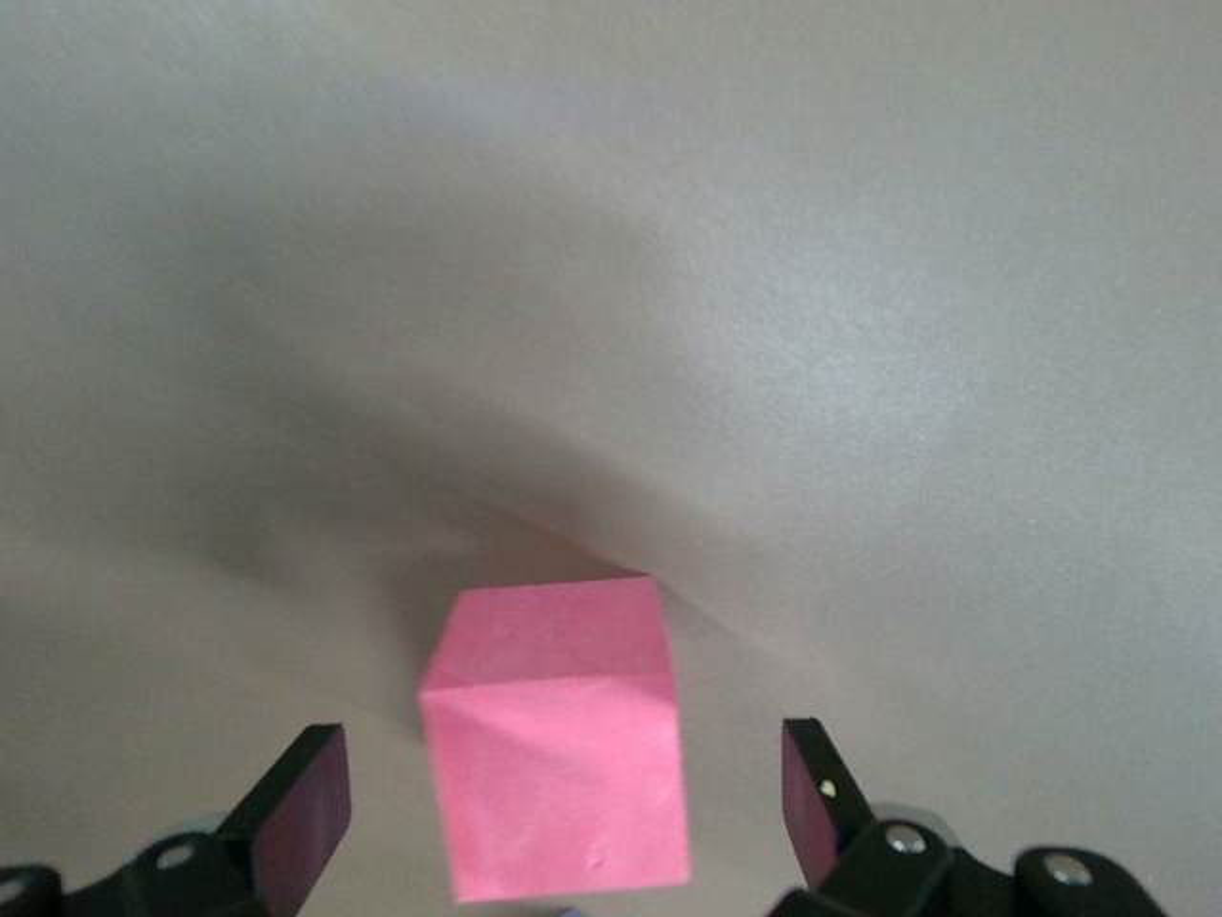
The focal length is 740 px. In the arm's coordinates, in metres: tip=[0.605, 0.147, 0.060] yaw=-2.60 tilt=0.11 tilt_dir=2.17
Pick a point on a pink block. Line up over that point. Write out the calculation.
Pink block: pixel (548, 702)
Spot straight below the gripper: (568, 706)
Offset right in the image: about -0.005 m
Offset up in the image: about 0.001 m
Image right, in the arm's axes = (cos(yaw), sin(yaw)) = (cos(-2.60), sin(-2.60)) = (-0.857, -0.516)
Image up, in the arm's axes = (-sin(yaw), cos(yaw)) = (0.516, -0.857)
Move = offset right * image right + offset up * image up = -0.005 * (-0.857, -0.516) + 0.001 * (0.516, -0.857) = (0.005, 0.002) m
Target = tip + move = (0.605, 0.147) + (0.005, 0.002) = (0.610, 0.149) m
Length of the move = sqrt(0.005^2 + 0.002^2) = 0.005 m
Already lined up (within 0.02 m)? 0.005 < 0.02, so yes
